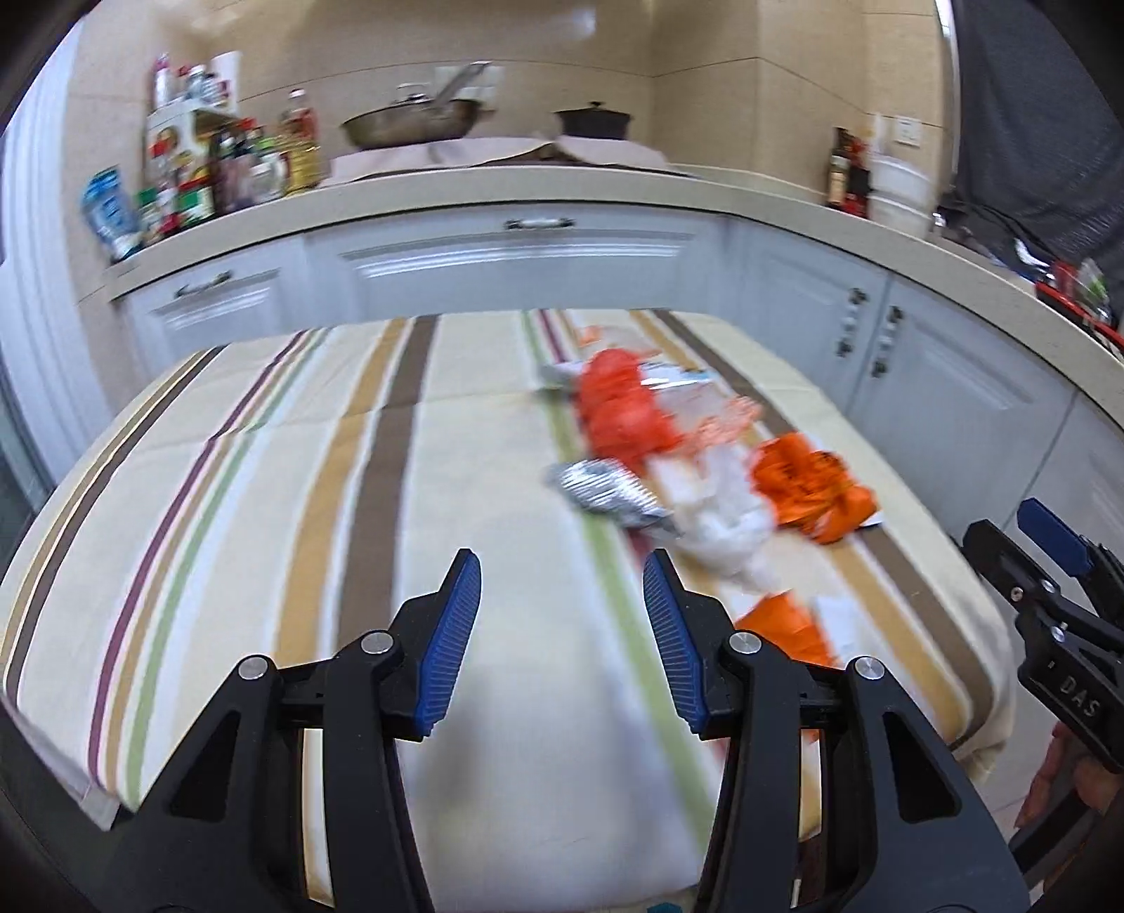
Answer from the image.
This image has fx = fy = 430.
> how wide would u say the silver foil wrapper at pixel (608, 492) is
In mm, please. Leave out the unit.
28
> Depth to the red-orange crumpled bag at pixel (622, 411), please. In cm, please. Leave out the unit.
24
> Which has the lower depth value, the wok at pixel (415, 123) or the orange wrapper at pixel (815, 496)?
orange wrapper
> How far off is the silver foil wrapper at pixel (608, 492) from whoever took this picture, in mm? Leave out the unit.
227
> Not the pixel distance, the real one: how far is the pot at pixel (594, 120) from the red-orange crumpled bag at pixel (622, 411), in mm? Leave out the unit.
923
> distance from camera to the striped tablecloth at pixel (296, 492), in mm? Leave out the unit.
233
